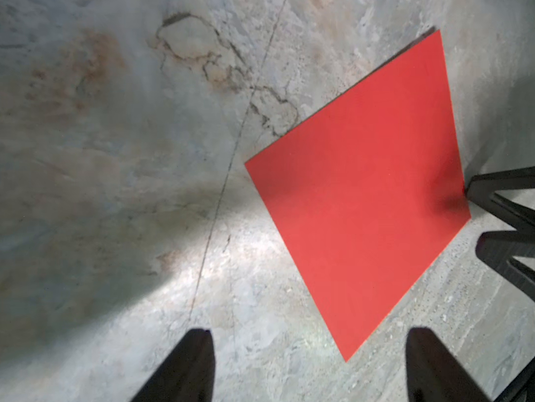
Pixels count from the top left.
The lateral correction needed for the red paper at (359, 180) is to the right.
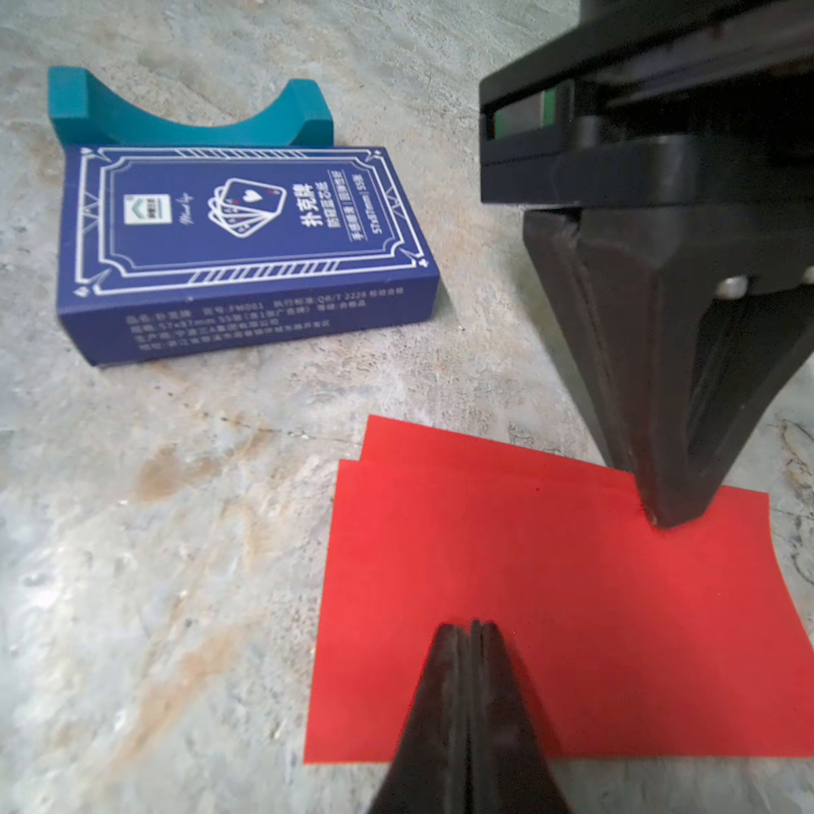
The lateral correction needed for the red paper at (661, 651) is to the right.
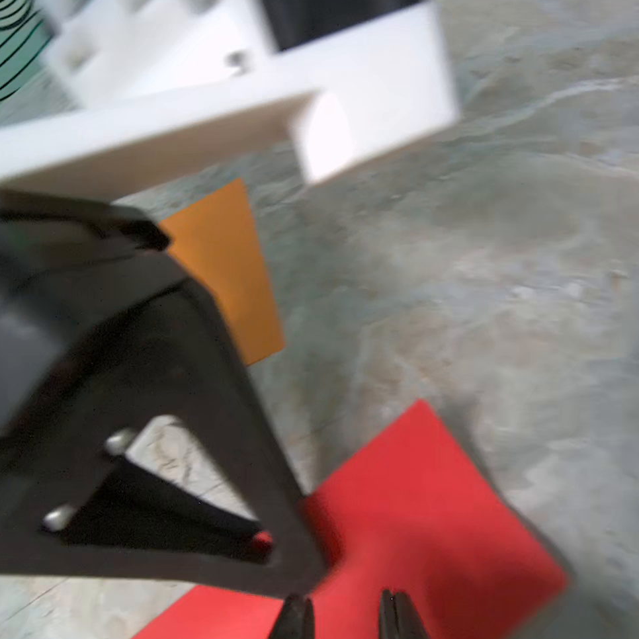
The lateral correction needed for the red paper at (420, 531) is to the right.
